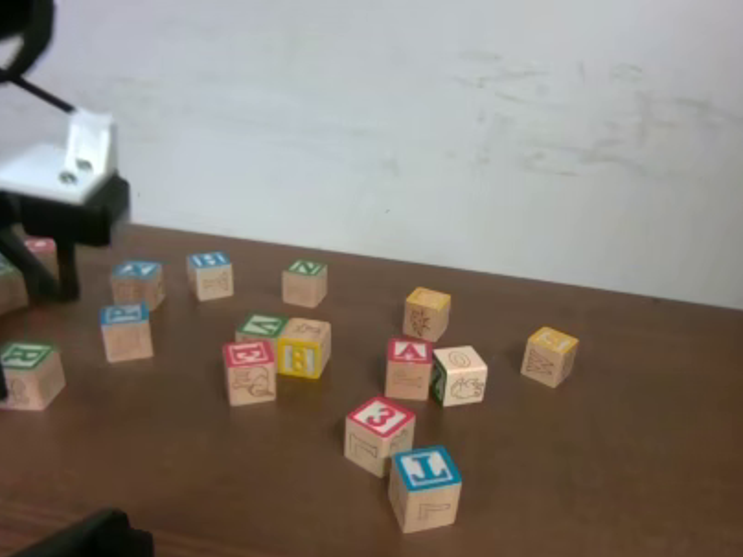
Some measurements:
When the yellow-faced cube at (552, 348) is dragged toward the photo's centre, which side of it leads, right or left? left
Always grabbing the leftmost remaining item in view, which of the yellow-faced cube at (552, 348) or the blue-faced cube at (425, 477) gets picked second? the yellow-faced cube
